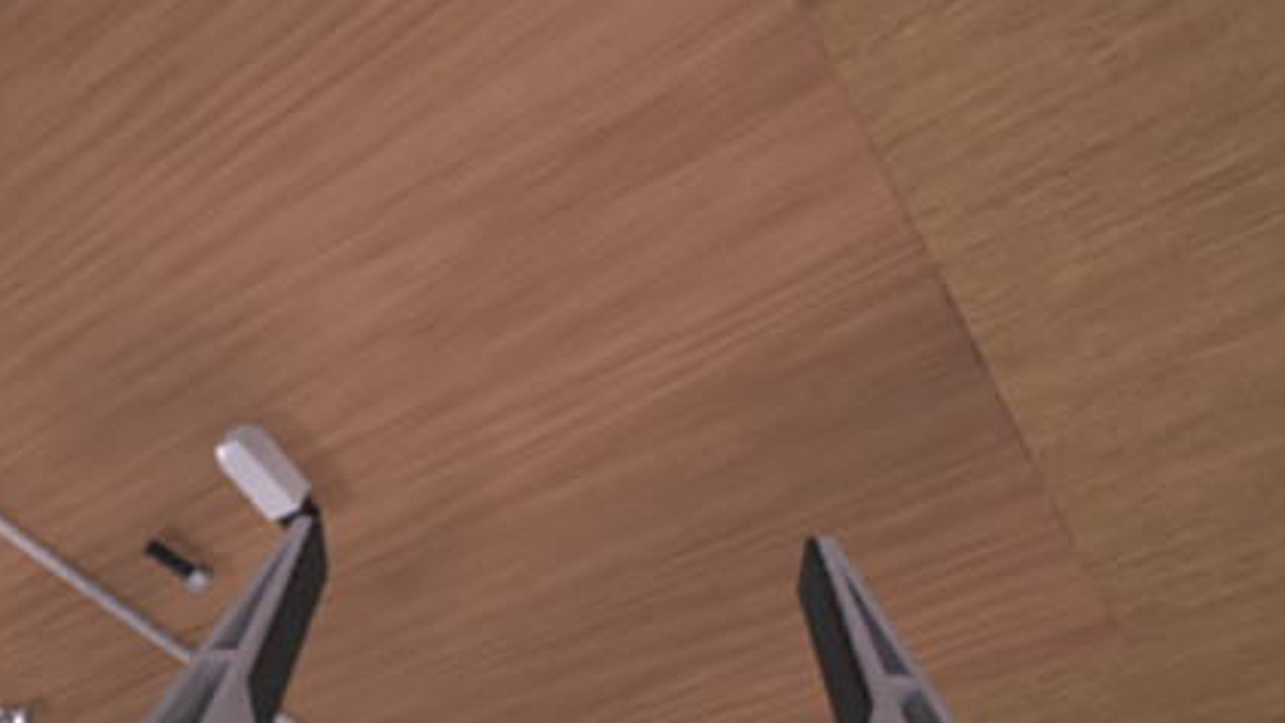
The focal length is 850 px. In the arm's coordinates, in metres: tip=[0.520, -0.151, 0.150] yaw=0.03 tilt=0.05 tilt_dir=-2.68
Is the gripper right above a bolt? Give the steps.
Bolt: pixel (178, 565)
Where the gripper would land: (593, 199)
Error right in the picture ≈ -0.174 m
Error up in the picture ≈ -0.178 m
Picture right, in the arm's axes = (cos(yaw), sin(yaw)) = (cos(0.03), sin(0.03)) = (1.000, 0.030)
Picture up, in the arm's axes = (-sin(yaw), cos(yaw)) = (-0.030, 1.000)
Move = error right × picture right + error up × picture up = -0.174 × (1.000, 0.030) + (-0.178) × (-0.030, 1.000) = (-0.169, -0.183) m
Target = tip + move = (0.520, -0.151) + (-0.169, -0.183) = (0.351, -0.334) m
Length of the move = √((-0.169)² + (-0.183)²) = 0.249 m
Lined up (within 0.02 m)? 0.249 ≥ 0.02, so no
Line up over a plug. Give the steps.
Plug: pixel (267, 474)
Where the gripper would land: (593, 199)
Error right in the picture ≈ -0.124 m
Error up in the picture ≈ -0.117 m
Picture right, in the arm's axes = (cos(yaw), sin(yaw)) = (cos(0.03), sin(0.03)) = (1.000, 0.030)
Picture up, in the arm's axes = (-sin(yaw), cos(yaw)) = (-0.030, 1.000)
Move = error right × picture right + error up × picture up = -0.124 × (1.000, 0.030) + (-0.117) × (-0.030, 1.000) = (-0.120, -0.121) m
Target = tip + move = (0.520, -0.151) + (-0.120, -0.121) = (0.400, -0.272) m
Length of the move = √((-0.120)² + (-0.121)²) = 0.170 m
Lined up before the move (within 0.02 m)? 0.170 ≥ 0.02, so no
